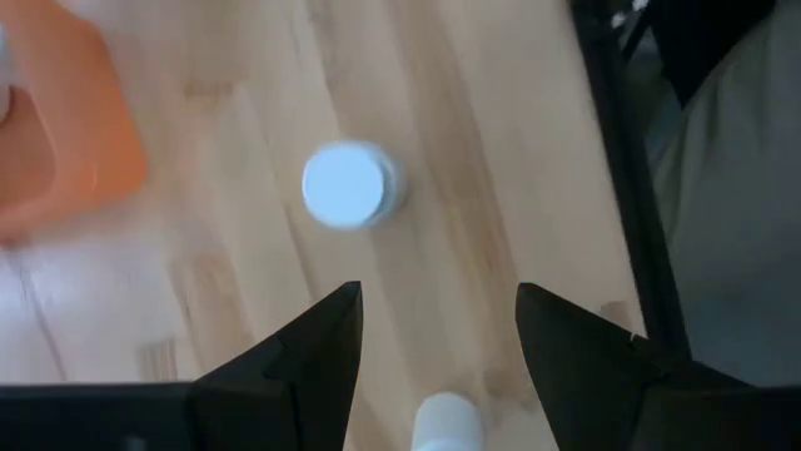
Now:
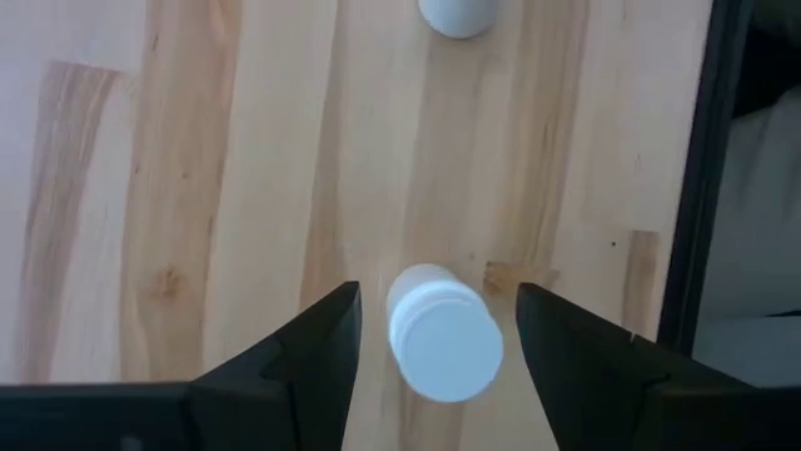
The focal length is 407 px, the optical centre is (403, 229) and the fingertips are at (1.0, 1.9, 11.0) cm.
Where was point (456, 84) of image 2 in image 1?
[402, 250]
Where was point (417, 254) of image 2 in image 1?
[425, 390]
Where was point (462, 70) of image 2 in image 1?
[402, 239]
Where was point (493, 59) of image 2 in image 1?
[422, 219]
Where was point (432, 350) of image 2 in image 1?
out of view
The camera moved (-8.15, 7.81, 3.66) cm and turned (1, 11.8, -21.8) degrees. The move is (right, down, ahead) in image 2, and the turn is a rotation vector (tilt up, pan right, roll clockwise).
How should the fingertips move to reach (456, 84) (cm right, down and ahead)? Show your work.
In image 1: (402, 250)
Lens distortion: small
With the camera's turn undone = (402, 250) rotated by (-1, -11.8, 21.8) degrees = (310, 240)
Parallax in y = 240 − 84 = 156 px
Pixels from centre = 240 − 229 = 11 px
Depth = (focal length × move down − pixels from centre × move ahead) ÷ parallax = (407 × 7.81 − 11 × 3.66) ÷ 156 = (3178.67 − 40.26) ÷ 156 = 3138.41 ÷ 156 = 20.1 cm
Right of the camera = (x − centre x) × depth ÷ focal length = (456 − 403) × 20.1 ÷ 407 = 2.6 cm
Down from the camera = (y − centre y) × depth ÷ focal length = (84 − 229) × 20.1 ÷ 407 = -7.2 cm
From the fingertips = (right, down, depth) − fingertips = (2.6, -7.2, 20.1) − (1.0, 1.9, 11.0) = (1.6, -9.1, 9.1) cm
Between the fingers? no
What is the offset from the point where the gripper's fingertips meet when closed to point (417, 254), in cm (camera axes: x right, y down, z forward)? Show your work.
In image 1: (425, 390)
Lens distortion: small
With the camera's turn undone = (425, 390) rotated by (-1, -11.8, 21.8) degrees = (277, 383)
Parallax in x = 277 − 417 = -140 px
Pixels from centre = 277 − 403 = -126 px
Depth = (focal length × move right − pixels from centre × move ahead) ÷ parallax = (407 × (-8.15) − (-126) × 3.66) ÷ (-140) = (-3317.05 − (-461.16)) ÷ (-140) = -2855.89 ÷ (-140) = 20.4 cm
Right of the camera = (x − centre x) × depth ÷ focal length = (417 − 403) × 20.4 ÷ 407 = 0.7 cm
Down from the camera = (y − centre y) × depth ÷ focal length = (254 − 229) × 20.4 ÷ 407 = 1.3 cm
From the fingertips = (right, down, depth) − fingertips = (0.7, 1.3, 20.4) − (1.0, 1.9, 11.0) = (-0.3, -0.6, 9.4) cm
Between the fingers? no
